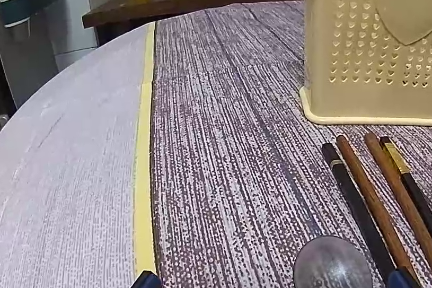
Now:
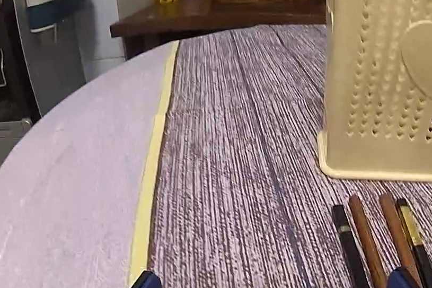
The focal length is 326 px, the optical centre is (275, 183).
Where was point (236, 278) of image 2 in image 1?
[239, 211]
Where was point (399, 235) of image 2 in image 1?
[387, 167]
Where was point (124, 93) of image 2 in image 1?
[108, 70]
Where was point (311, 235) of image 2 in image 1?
[305, 170]
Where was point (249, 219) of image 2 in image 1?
[245, 161]
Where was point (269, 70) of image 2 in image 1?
[246, 41]
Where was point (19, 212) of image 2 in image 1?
[14, 184]
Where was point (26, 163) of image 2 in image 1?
[16, 141]
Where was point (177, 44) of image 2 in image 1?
[153, 24]
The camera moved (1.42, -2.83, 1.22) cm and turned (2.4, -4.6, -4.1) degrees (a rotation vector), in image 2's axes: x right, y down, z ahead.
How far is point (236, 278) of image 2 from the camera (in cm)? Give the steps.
In image 1: (239, 211)
Lens distortion: small
Without the rotation = (239, 211) rotated by (-2.4, 4.6, 4.1) degrees = (263, 223)
Parallax in y = 223 − 278 = -55 px
Pixels from centre = 223 − 183 = 40 px
Depth = (focal length × move down − pixels from centre × move ahead) / parallax = (326 × (-2.83) − 40 × 1.22) / (-55) = (-922.58 − 48.8) / (-55) = -971.38 / (-55) = 17.7 cm
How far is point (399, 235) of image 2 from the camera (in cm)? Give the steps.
In image 1: (387, 167)
Lens distortion: too large to triangulate
Depth by eye ≈ 18.6 cm
